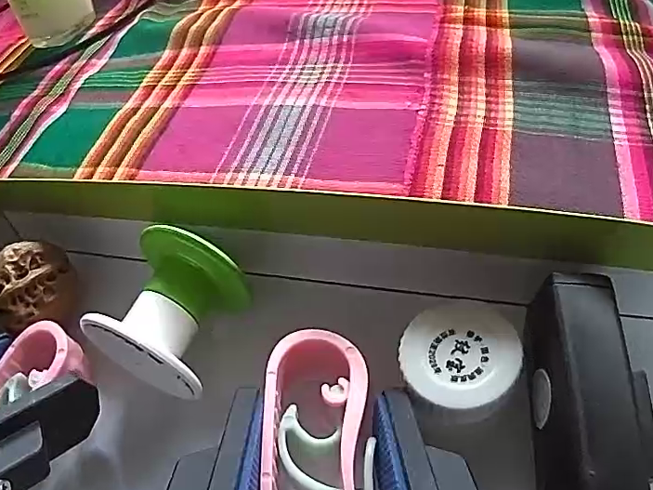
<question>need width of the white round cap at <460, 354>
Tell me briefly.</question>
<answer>The white round cap at <460, 354>: about 0.026m.</answer>
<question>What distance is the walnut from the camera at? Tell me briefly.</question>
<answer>The depth is 0.146m.</answer>
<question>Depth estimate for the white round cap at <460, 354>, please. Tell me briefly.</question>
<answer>0.116m from the camera.</answer>
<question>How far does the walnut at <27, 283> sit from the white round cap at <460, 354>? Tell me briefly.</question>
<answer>Straight line: 0.115m.</answer>
